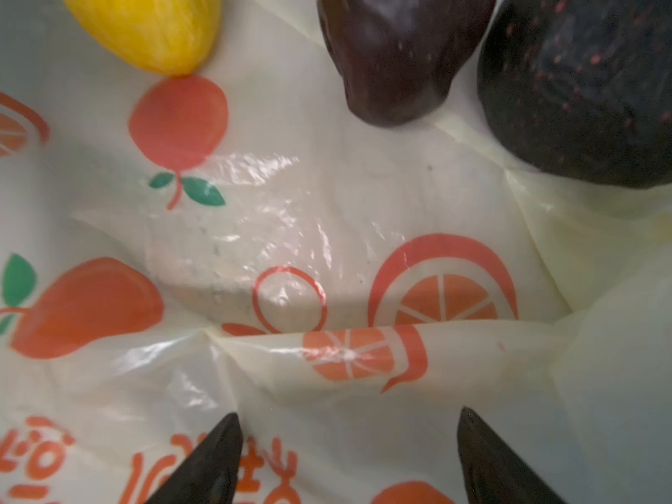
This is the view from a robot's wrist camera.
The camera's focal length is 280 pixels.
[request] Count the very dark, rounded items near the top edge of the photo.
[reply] There are two.
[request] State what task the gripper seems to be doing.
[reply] It seems to be handling fruit-like items on or in a plastic bag.
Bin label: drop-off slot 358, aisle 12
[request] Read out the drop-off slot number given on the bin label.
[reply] Slot 358
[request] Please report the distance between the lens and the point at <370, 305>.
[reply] ~0.118 m.
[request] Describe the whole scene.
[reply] A pale, crinkled plastic bag printed with red and orange fruit designs fills most of the view. Along the top edge are a smooth yellow item that looks like a lemon, a dark purple-brown item and a rounded blackish item with a bumpy skin. Two dark gripper tips show at the bottom.
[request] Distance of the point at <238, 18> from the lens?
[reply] ~0.135 m.
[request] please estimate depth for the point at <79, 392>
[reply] ~0.102 m.
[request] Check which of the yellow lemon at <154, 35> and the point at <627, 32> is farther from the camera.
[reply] The yellow lemon at <154, 35>.
